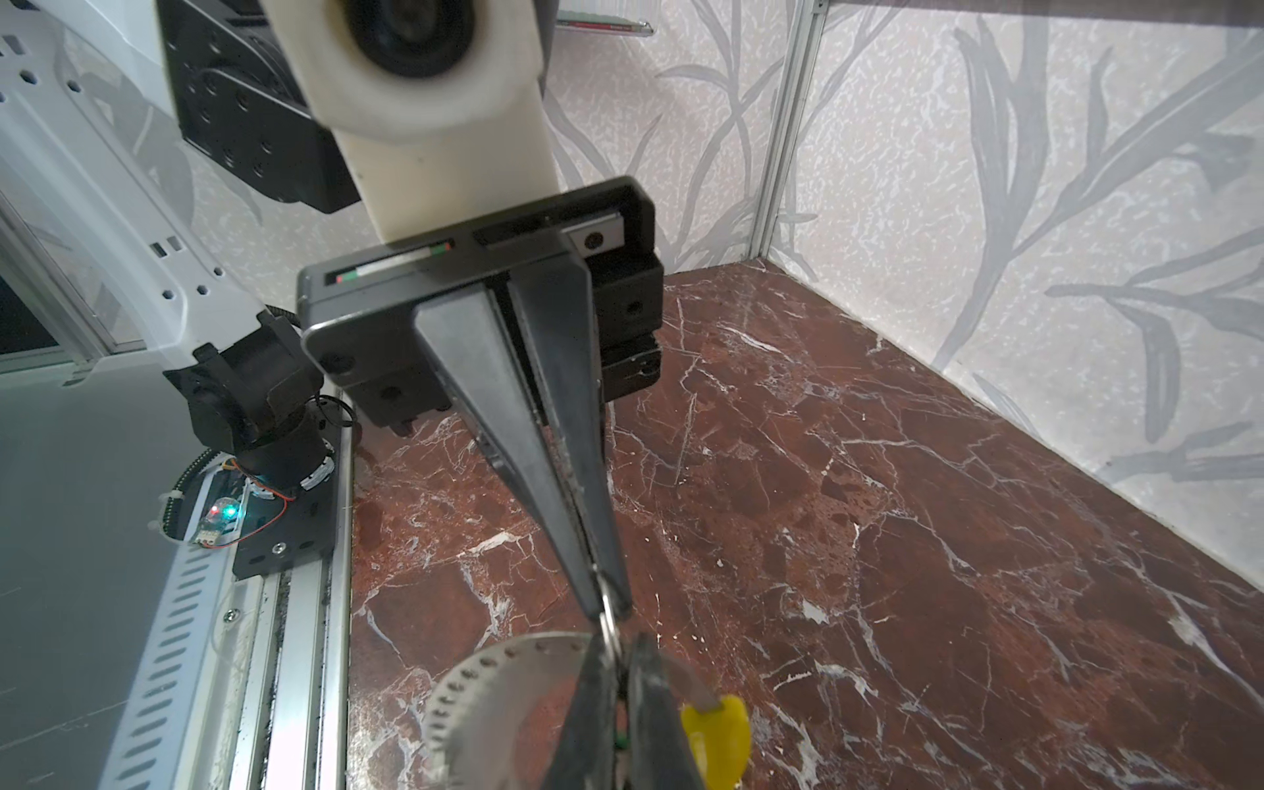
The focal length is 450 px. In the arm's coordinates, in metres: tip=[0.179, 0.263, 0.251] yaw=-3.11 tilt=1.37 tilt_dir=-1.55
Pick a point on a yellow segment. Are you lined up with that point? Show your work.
Yellow segment: pixel (731, 736)
Where the gripper would land if lowered straight down: below the image
Gap right in the image ~ 0.033 m
Gap up in the image ~ -0.002 m
Image right, in the arm's axes = (cos(yaw), sin(yaw)) = (cos(-3.11), sin(-3.11)) = (-1.000, -0.032)
Image up, in the arm's axes = (-sin(yaw), cos(yaw)) = (0.032, -1.000)
Move = gap right * image right + gap up * image up = 0.033 * (-1.000, -0.032) + (-0.002) * (0.032, -1.000) = (-0.033, 0.001) m
Goal = tip + move = (0.179, 0.263) + (-0.033, 0.001) = (0.146, 0.264) m
Length of the move = sqrt((-0.033)**2 + 0.001**2) = 0.033 m
Lined up (within 0.02 m)? 0.033 >= 0.02, so no
